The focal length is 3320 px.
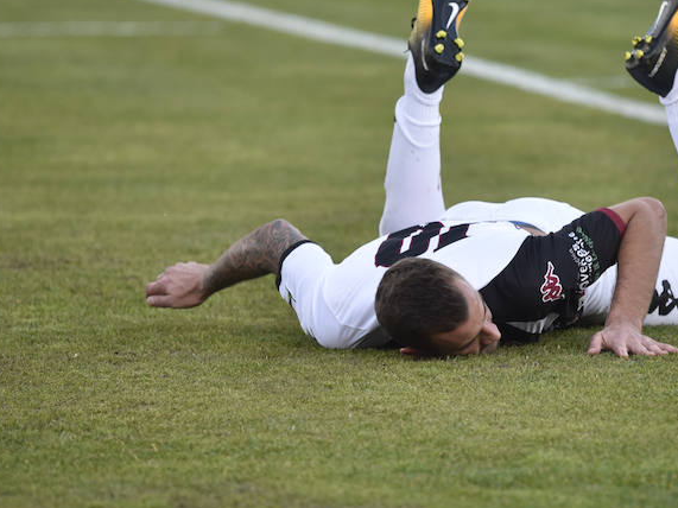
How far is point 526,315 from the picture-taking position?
12.4 m

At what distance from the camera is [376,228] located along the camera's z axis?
17.5 m

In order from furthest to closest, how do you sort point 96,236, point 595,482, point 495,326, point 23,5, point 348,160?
1. point 23,5
2. point 348,160
3. point 96,236
4. point 495,326
5. point 595,482

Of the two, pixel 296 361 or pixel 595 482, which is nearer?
pixel 595 482

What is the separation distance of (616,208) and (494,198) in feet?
21.0

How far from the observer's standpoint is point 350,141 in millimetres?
22705

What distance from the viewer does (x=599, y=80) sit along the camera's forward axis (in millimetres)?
26984

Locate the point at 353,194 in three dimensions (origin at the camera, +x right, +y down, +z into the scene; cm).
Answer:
(8, -35, 1942)

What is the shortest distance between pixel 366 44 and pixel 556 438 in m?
20.7

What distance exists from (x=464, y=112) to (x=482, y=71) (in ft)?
10.4

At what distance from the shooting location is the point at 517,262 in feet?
40.0

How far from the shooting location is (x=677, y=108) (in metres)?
13.7

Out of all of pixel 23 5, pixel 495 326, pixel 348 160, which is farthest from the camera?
pixel 23 5

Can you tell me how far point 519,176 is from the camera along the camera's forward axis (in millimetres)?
20267

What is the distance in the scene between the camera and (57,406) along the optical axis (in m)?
11.4

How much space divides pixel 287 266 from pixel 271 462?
302cm

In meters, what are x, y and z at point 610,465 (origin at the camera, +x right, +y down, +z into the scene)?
(0.82, 0.64, 10.01)

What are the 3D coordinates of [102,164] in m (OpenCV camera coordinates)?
(-1.51, -0.57, 21.15)

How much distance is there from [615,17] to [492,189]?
1345cm

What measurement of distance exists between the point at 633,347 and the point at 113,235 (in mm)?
5379

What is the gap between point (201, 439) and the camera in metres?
10.6

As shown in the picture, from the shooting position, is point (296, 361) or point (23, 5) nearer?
point (296, 361)

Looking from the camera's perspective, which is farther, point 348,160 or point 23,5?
point 23,5
